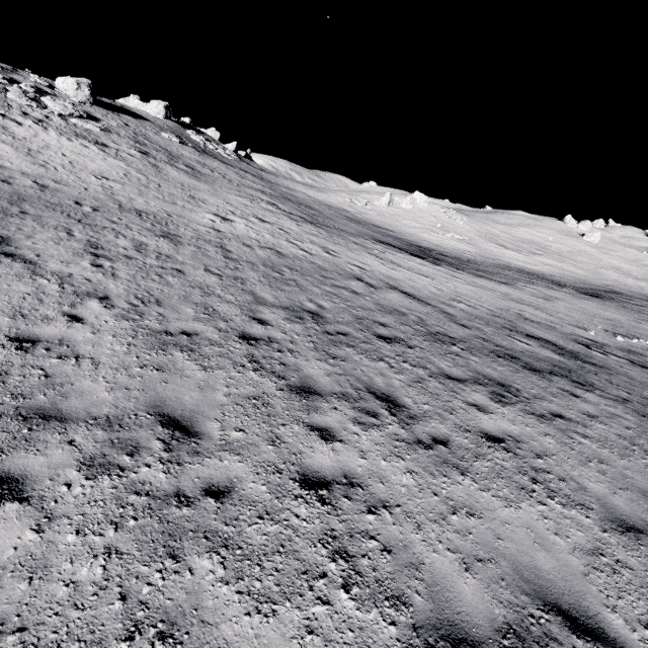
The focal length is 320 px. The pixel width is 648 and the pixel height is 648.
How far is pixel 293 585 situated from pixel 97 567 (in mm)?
1972

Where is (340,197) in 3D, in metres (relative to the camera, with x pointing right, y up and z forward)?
(2.83, 21.34, 54.84)

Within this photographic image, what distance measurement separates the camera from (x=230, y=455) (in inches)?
188

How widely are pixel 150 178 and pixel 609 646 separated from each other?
27264mm

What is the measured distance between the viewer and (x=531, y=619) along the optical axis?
3734 mm

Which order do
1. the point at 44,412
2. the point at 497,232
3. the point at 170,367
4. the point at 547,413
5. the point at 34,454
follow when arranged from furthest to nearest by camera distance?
the point at 497,232, the point at 547,413, the point at 170,367, the point at 44,412, the point at 34,454

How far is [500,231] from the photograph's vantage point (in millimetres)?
63250

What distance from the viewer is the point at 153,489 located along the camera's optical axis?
4047 mm

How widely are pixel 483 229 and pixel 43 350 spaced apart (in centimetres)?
6633

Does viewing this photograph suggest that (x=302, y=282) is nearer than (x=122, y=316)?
No

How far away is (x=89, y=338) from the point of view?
641cm

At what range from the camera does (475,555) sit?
4.27 m

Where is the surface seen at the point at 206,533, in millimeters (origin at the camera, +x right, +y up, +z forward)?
(-1360, -2410, 3734)

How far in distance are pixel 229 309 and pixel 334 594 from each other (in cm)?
701

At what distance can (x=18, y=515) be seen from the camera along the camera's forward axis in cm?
346

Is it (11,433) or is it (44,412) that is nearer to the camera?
(11,433)

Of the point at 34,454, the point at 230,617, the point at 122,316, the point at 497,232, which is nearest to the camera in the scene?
the point at 230,617

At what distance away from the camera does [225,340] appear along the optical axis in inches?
297

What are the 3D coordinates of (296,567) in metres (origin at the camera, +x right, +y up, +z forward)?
(-0.31, -2.73, 3.64)

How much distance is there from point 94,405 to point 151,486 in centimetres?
183

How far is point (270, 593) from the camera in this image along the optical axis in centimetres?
336

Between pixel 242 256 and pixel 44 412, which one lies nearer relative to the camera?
pixel 44 412

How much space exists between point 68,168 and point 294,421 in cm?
2150
